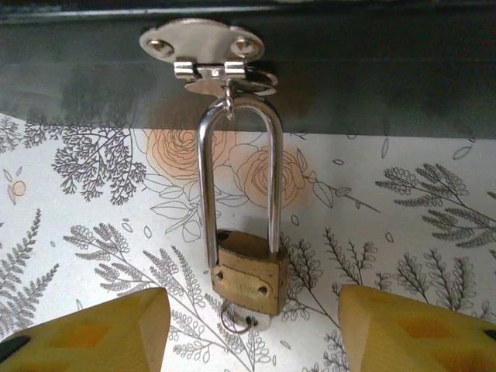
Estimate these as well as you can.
1. Does the key @ (246, 318) lie off the gripper's aim line by more than 1.9 cm? (Y/N)
Y
2. What camera-frame translation would place the key @ (246, 318) exactly where the padlock @ (248, 267) is (left/right, up/down, forward/back)? Roughly is fine.
0 cm to the right, then 3 cm up, then 2 cm back
3. Would carrying the clasp @ (203, 43) to the padlock @ (248, 267) move it farther from the camera or closer to the camera?
Farther
4. As the frame is displayed, does the padlock @ (248, 267) sit down or up from the clasp @ (203, 43)?
Down
